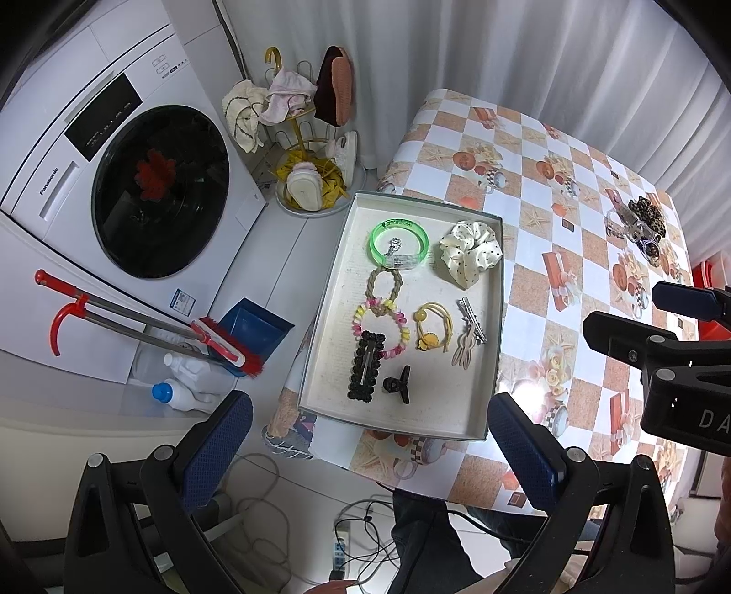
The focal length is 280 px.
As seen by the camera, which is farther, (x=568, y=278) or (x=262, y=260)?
(x=262, y=260)

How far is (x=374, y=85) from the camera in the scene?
68.5cm

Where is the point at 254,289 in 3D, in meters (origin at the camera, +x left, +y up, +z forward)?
(0.433, 0.083, 1.005)

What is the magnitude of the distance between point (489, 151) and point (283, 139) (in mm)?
1082

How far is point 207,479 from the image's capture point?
6.7cm

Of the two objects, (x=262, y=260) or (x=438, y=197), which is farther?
(x=262, y=260)

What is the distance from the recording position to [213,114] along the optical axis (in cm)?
59.7

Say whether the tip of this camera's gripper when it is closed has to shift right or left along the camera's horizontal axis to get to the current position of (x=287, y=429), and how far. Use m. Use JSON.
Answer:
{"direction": "left", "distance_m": 0.100}

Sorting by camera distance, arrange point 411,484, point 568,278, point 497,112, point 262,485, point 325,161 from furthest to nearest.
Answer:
1. point 325,161
2. point 262,485
3. point 497,112
4. point 568,278
5. point 411,484

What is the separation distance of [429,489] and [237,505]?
2.885 feet

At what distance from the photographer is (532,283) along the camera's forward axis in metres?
0.356

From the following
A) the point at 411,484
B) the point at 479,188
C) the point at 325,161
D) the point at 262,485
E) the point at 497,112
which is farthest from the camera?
the point at 325,161

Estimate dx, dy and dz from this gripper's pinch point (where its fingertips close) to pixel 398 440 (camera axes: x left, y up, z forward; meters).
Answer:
(-0.035, -0.116, 0.174)

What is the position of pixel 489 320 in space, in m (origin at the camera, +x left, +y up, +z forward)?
(-0.154, -0.011, 0.337)

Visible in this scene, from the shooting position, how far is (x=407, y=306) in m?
0.348

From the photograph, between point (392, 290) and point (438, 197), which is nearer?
point (392, 290)

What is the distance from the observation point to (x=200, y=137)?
59.3cm

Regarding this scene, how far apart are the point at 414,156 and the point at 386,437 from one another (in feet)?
1.446

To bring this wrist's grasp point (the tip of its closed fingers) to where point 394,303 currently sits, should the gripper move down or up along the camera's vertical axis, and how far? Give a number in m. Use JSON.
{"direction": "up", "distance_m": 0.045}

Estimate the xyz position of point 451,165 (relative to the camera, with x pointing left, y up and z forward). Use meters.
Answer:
(-0.143, 0.253, 0.426)

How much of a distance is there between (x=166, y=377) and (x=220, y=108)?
0.868 m

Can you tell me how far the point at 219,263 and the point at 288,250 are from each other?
27.5 centimetres

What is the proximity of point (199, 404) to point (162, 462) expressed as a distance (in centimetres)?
89.8

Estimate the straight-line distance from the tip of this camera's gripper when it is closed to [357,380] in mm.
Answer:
193

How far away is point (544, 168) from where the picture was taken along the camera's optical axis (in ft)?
1.396

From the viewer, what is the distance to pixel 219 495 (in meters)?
0.730

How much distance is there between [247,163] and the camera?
44.67 inches
